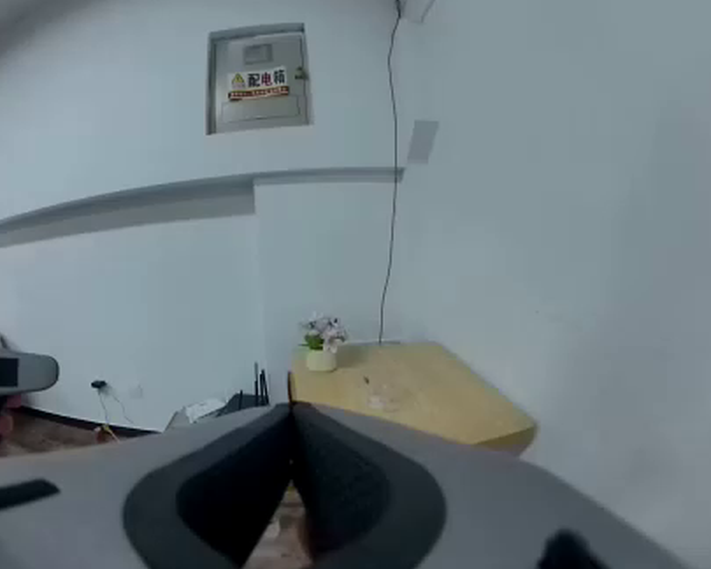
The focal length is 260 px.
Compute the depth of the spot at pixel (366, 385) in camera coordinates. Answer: 0.812 m.
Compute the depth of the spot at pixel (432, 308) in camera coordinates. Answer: 1.201 m.
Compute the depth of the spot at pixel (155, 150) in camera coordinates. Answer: 0.867 m.
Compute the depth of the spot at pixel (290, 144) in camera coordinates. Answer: 1.006 m.
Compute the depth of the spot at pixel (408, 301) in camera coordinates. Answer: 1.269 m.
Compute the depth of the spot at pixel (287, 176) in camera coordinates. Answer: 1.065 m.
